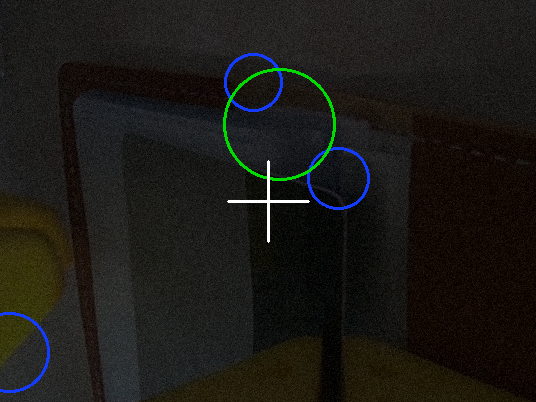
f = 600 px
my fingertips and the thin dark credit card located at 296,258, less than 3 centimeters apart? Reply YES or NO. YES.
